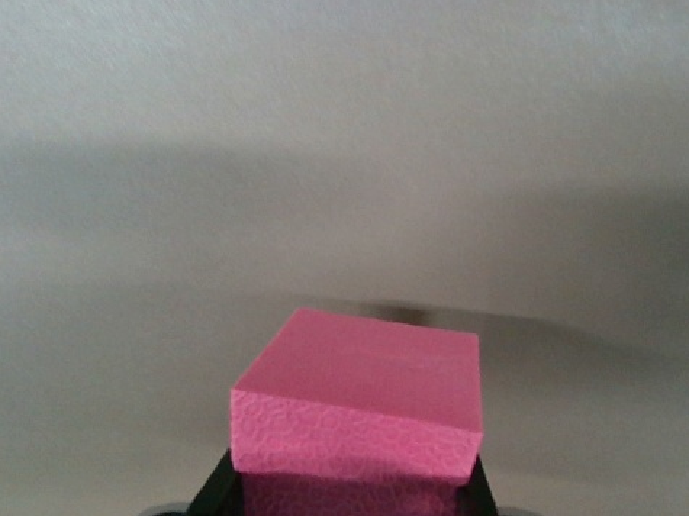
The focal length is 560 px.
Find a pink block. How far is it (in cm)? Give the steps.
Pixel: (359, 421)
Endpoints: (232, 447), (464, 482)
Apparent span = sqrt((464 - 232)^2 + (482 - 447)^2) = 235 px
Real span: about 5.6 cm
Distance = focal length * real span / apparent span = 560 * 5.6 / 235 = 13.3 cm
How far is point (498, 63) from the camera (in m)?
0.19
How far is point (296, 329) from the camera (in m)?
0.17
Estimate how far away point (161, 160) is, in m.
0.21
